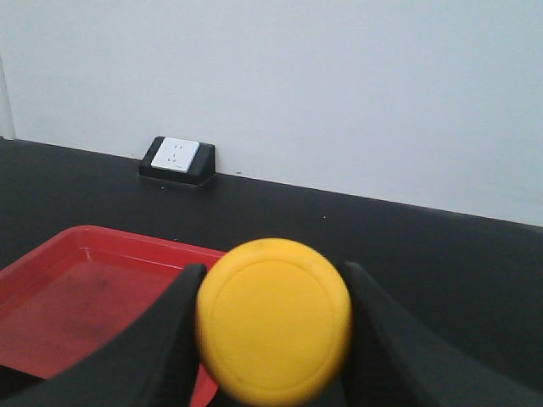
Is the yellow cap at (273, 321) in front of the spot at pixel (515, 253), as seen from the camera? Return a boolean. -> true
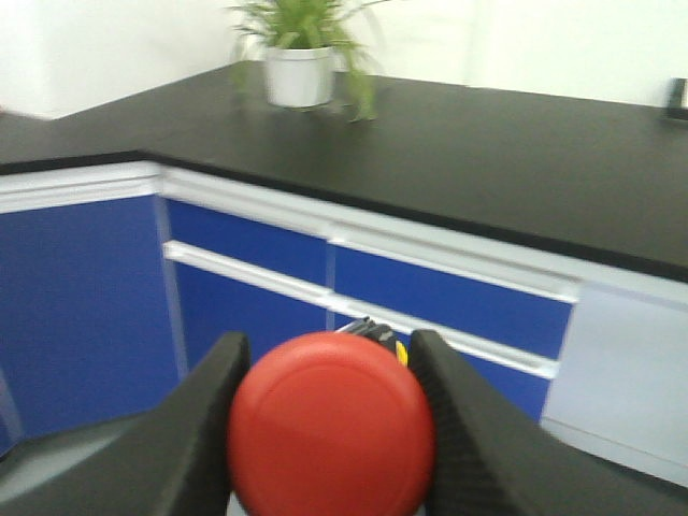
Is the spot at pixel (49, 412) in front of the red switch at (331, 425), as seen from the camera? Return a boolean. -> false
